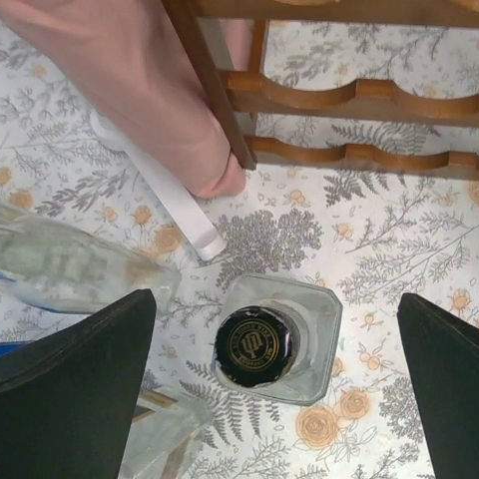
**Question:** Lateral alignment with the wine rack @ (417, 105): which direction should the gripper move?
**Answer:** right

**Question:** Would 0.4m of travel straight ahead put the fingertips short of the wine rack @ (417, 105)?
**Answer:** no

